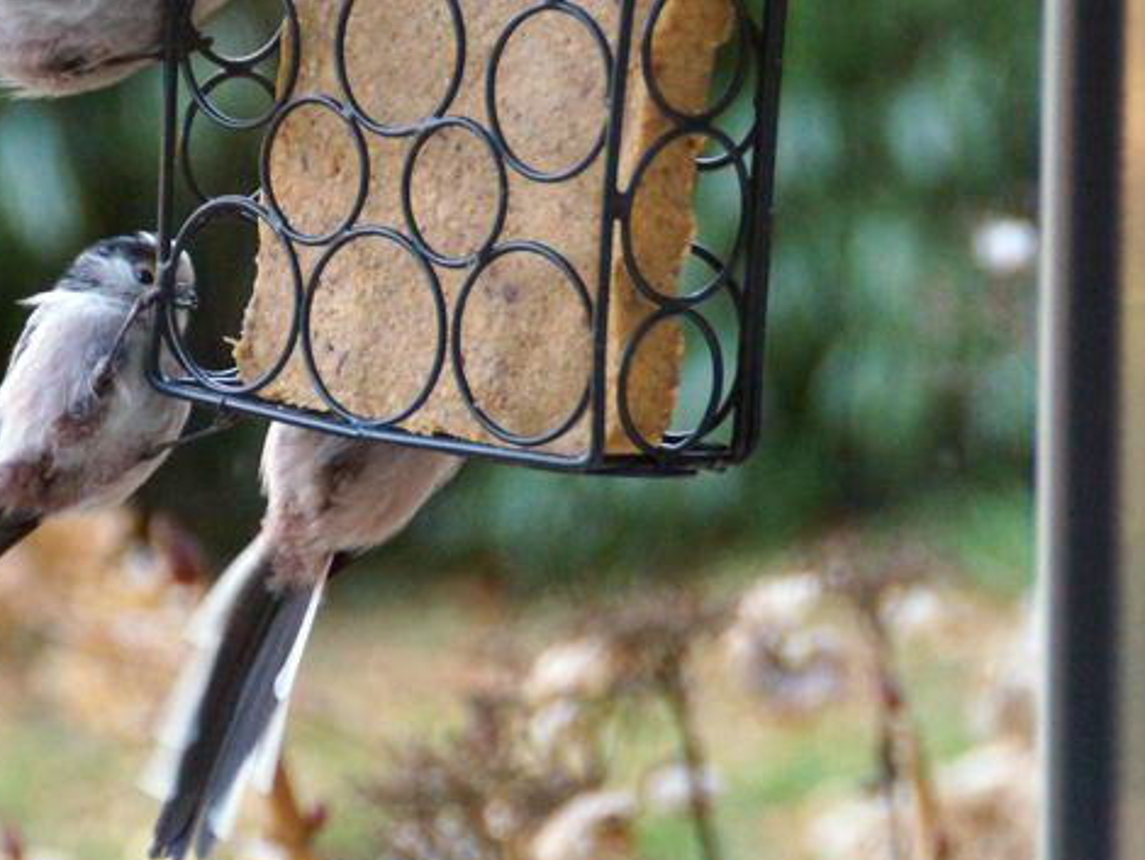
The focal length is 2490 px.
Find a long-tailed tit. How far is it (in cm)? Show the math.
Position in the image: (274, 620)
Endpoints: (152, 853), (366, 439)
Size in the image = √((366 − 152)² + (853 − 439)²) = 466 px
Physical size ≈ 11.1 cm
Depth = focal length × physical size ÷ size in the image = 2490 × 11.1 ÷ 466 = 59.3 cm
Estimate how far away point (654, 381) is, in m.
0.535
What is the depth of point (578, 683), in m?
0.882
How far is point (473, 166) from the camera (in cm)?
54.1
